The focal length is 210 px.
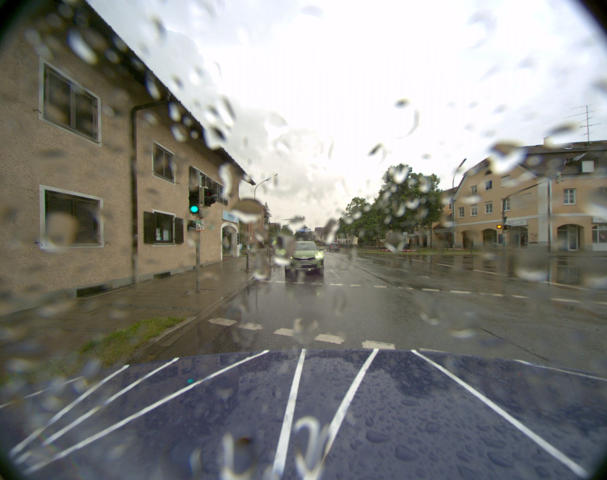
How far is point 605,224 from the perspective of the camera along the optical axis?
70.9 ft

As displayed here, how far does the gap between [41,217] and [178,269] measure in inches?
203

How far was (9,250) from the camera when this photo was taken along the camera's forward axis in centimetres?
428

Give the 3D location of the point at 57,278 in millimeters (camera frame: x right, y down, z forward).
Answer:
(-5870, 851, 5071)

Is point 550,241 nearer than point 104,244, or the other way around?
point 104,244

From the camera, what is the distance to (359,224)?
49.0 m

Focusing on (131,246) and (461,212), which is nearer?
(131,246)

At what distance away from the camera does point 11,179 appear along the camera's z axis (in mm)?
4285

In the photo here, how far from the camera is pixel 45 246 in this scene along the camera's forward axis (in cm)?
484

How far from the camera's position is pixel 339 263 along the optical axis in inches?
603

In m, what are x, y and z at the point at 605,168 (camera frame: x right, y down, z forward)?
(31.23, -7.63, 22.14)

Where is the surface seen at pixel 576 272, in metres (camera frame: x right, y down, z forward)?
(28.79, 3.15, 22.60)

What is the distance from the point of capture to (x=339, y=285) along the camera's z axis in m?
7.66

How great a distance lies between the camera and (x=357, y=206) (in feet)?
201

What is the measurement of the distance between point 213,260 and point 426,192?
28.8 meters

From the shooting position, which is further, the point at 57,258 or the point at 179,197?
the point at 179,197

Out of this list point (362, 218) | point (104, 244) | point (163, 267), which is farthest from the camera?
point (362, 218)

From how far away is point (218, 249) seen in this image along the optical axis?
13651 mm

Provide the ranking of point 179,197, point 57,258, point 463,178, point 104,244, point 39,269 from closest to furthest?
point 39,269 → point 57,258 → point 104,244 → point 179,197 → point 463,178

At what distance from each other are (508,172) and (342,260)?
25.5 metres

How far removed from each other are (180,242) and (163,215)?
57.5 inches

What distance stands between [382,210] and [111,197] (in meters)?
32.5

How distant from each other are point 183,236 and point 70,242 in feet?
15.4
